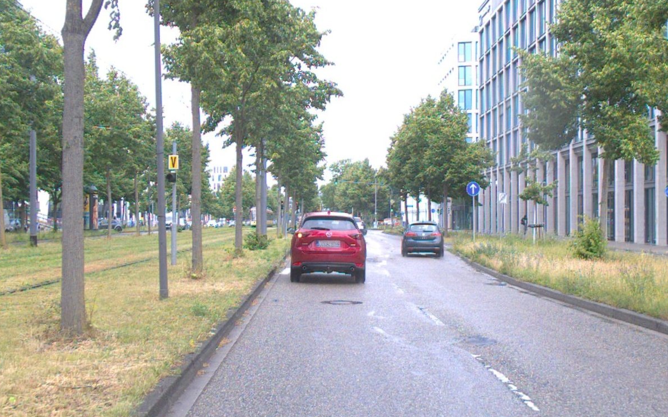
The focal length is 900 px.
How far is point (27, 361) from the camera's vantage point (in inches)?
342

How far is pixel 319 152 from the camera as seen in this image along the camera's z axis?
7054 centimetres

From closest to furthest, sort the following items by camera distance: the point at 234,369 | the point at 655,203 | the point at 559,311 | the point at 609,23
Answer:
the point at 234,369 → the point at 559,311 → the point at 609,23 → the point at 655,203

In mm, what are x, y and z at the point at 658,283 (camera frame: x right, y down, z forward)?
(5483, 1214, 15227)

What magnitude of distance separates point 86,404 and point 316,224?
14914mm

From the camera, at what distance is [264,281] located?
65.6 ft

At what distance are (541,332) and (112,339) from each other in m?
6.01

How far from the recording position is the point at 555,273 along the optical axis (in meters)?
21.2

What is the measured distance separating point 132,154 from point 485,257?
43187 mm

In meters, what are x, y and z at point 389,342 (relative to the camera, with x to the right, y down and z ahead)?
(0.69, 1.60, 11.24)

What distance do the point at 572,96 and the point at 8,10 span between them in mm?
24966

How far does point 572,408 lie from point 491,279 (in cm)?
1761

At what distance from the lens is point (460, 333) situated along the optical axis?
1234 cm

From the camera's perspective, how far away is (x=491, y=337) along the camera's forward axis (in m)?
12.0

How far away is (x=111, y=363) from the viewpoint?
332 inches

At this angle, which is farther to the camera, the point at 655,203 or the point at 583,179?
the point at 583,179

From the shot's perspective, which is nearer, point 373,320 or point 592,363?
point 592,363

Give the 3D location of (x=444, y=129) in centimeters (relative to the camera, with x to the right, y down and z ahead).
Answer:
(831, -567, 6788)

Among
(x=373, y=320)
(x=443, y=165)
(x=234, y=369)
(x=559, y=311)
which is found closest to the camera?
(x=234, y=369)

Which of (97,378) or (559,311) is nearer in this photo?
(97,378)

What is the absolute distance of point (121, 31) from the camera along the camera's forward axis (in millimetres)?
9609

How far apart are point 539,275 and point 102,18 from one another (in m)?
14.2

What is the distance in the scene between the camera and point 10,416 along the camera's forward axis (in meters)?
6.29
